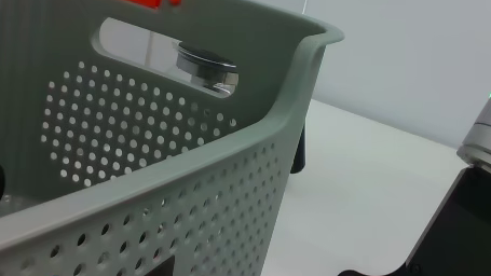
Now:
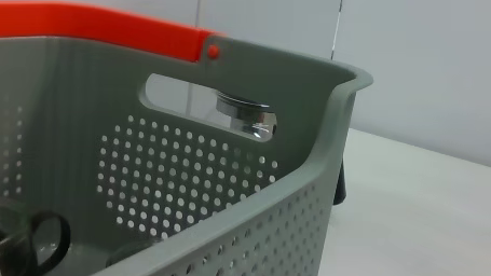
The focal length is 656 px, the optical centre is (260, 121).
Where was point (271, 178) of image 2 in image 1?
[228, 137]
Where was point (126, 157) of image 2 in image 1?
[75, 107]
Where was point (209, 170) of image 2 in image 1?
[163, 125]
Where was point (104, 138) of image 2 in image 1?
[51, 84]
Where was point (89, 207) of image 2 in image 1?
[31, 157]
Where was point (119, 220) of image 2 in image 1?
[63, 173]
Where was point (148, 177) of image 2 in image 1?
[97, 129]
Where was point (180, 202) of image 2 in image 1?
[130, 157]
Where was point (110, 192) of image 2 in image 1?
[55, 143]
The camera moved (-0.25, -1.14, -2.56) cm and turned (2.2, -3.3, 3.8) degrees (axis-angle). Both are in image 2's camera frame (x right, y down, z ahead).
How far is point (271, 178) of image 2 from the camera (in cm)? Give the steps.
Same point in image 1: (228, 137)
Lens distortion: small
Without the rotation = (228, 137) rotated by (-2.2, 3.3, -3.8) degrees = (268, 163)
Shift in y = 163 - 178 = -15 px
Pixels from centre = 163 - 121 = 42 px
Depth = (focal length * move down - pixels from centre * move ahead) / shift = (656 * (-1.14) - 42 * (-2.56)) / (-15) = (-747.84 - (-107.52)) / (-15) = -640.32 / (-15) = 42.7 cm
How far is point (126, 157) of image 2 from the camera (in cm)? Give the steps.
Same point in image 1: (75, 107)
Lens distortion: small
Without the rotation = (75, 107) rotated by (-2.2, 3.3, -3.8) degrees = (115, 143)
Shift in y = 143 - 157 = -14 px
Pixels from centre = 143 - 121 = 22 px
Depth = (focal length * move down - pixels from centre * move ahead) / shift = (656 * (-1.14) - 22 * (-2.56)) / (-14) = (-747.84 - (-56.32)) / (-14) = -691.52 / (-14) = 49.4 cm
